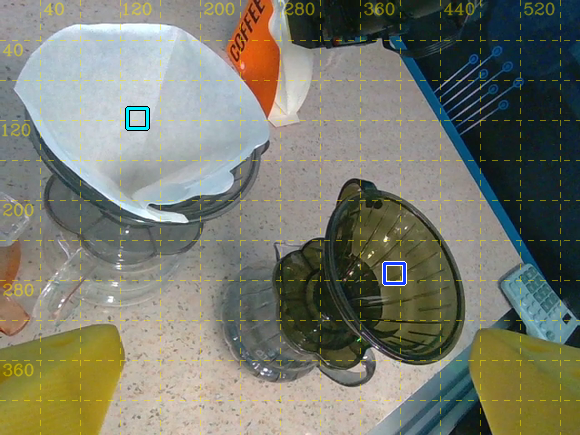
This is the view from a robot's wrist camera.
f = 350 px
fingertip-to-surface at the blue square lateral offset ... 0.07 m right
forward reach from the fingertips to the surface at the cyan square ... 0.13 m
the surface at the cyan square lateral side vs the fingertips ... Left
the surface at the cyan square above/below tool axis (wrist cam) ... 0.03 m up
